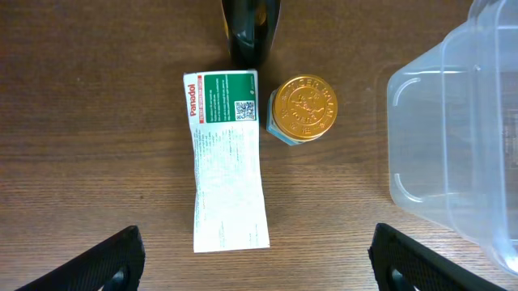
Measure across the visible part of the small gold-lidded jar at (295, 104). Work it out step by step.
Actual size ~ 3.8 cm
Edges: (281, 86), (321, 135)
Size in the image = sqrt((321 - 281)**2 + (135 - 86)**2) = 63 px
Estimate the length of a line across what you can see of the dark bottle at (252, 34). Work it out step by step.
Actual size ~ 2.9 cm
Edges: (227, 34), (273, 34)
Size in the image = 273 - 227 = 46 px
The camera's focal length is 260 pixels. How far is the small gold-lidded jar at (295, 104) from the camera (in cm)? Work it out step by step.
Distance from the camera = focal length * actual size / size in the image = 260 * 3.8 / 63 = 15.7 cm
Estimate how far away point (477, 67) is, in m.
0.118
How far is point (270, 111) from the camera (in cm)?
17.4
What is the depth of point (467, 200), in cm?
12.6
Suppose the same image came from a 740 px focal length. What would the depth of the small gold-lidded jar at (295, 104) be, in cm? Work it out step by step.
Distance from the camera = focal length * actual size / size in the image = 740 * 3.8 / 63 = 44.6 cm
